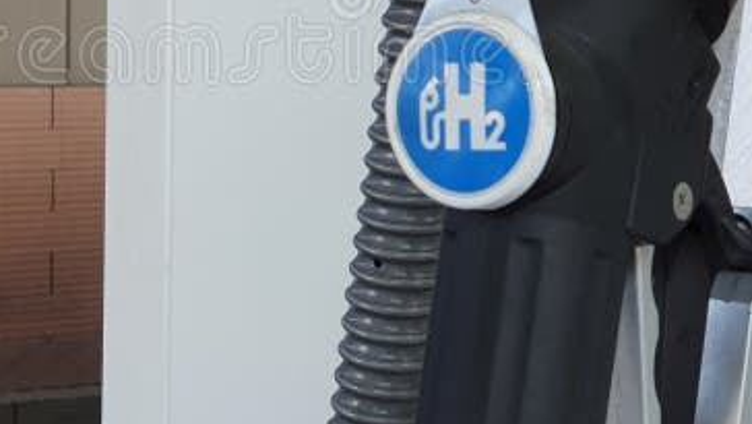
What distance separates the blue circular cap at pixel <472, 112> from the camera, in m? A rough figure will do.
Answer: 1.00 m
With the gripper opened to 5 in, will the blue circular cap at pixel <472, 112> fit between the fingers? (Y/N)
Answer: Y
